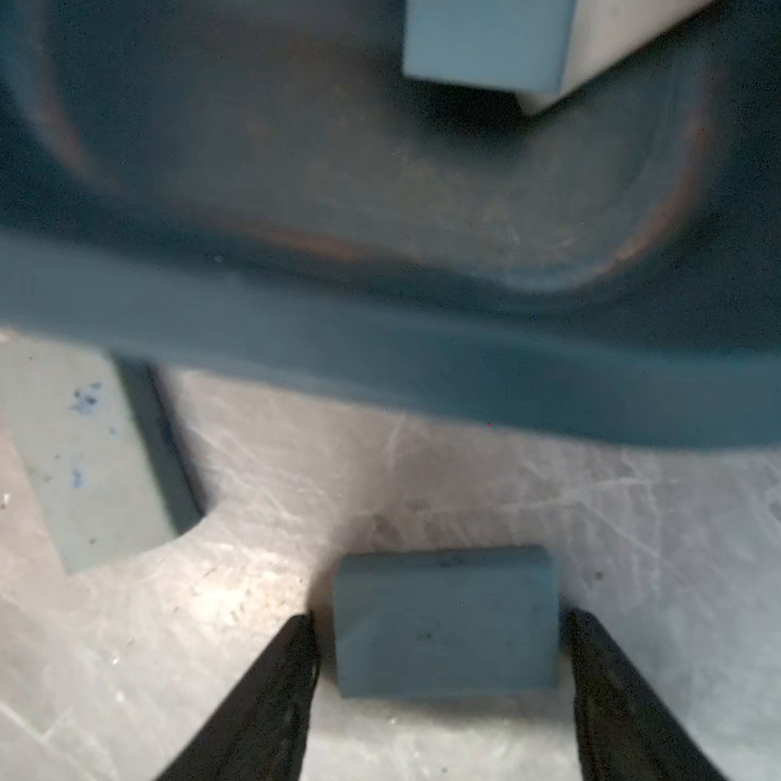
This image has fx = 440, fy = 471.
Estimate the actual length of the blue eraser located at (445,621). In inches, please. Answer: 1.8
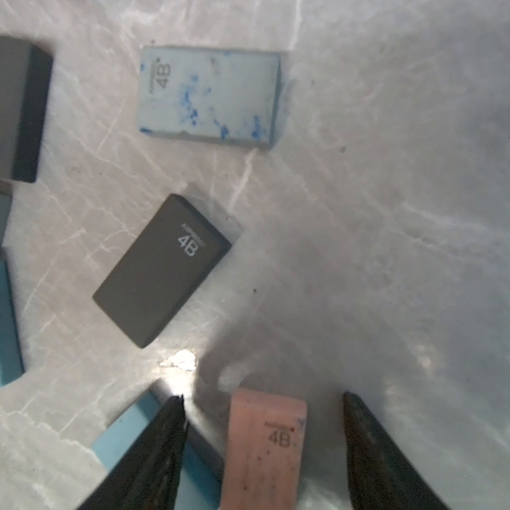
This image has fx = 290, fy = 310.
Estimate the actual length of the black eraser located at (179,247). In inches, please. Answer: 1.8
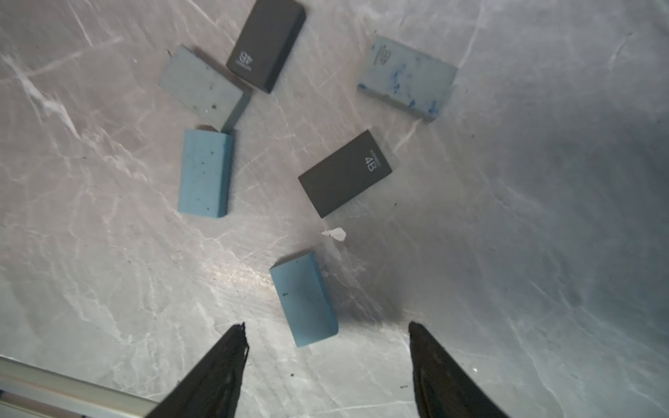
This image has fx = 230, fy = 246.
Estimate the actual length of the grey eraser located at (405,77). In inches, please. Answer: 1.7
